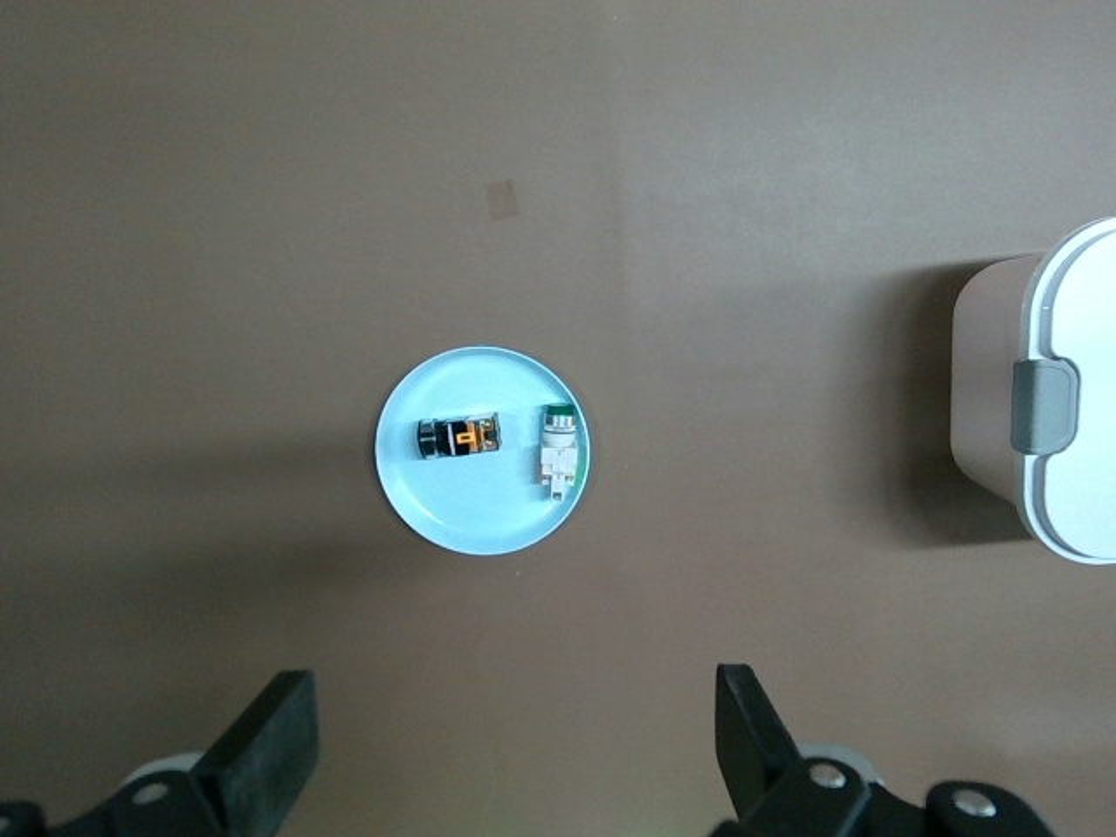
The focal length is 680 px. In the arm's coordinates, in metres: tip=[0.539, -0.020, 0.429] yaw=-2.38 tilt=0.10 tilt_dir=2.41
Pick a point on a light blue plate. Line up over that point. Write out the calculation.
Light blue plate: pixel (482, 504)
Going straight down, the gripper lands at: (548, 402)
Gap right in the image ≈ -0.061 m
Gap up in the image ≈ -0.092 m
Image right, in the arm's axes = (cos(yaw), sin(yaw)) = (cos(-2.38), sin(-2.38)) = (-0.724, -0.690)
Image up, in the arm's axes = (-sin(yaw), cos(yaw)) = (0.690, -0.724)
Move = gap right × image right + gap up × image up = -0.061 × (-0.724, -0.690) + (-0.092) × (0.690, -0.724) = (-0.019, 0.109) m
New position = tip + move = (0.539, -0.020) + (-0.019, 0.109) = (0.520, 0.089) m
Length of the move = √((-0.019)² + 0.109²) = 0.111 m
Lined up before moving (within 0.02 m)? 0.111 ≥ 0.02, so no
